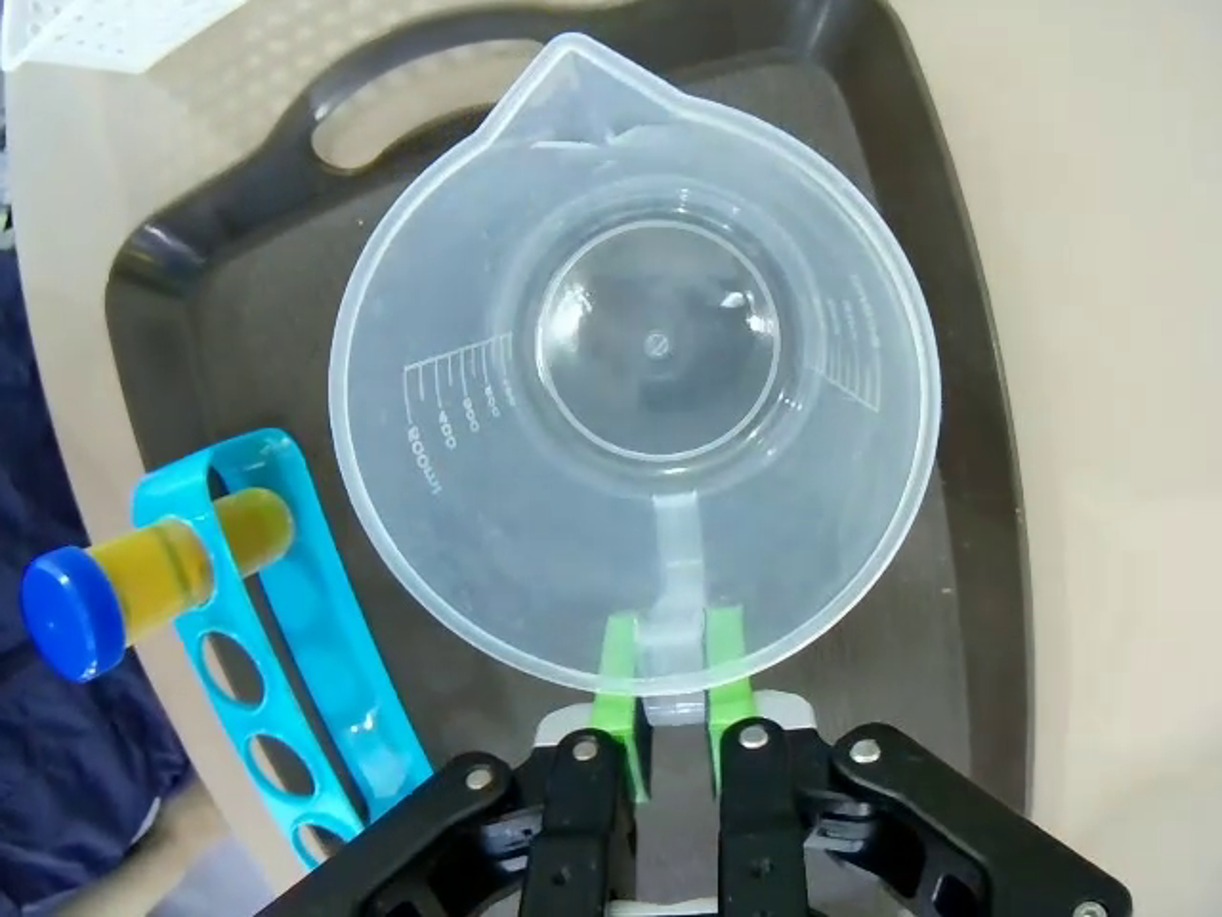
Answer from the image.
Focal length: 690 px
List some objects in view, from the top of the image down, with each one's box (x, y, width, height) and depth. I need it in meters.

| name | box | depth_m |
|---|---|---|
| dark brown tray | [107, 0, 922, 896] | 0.226 |
| yellow test tube | [21, 487, 273, 193] | 0.130 |

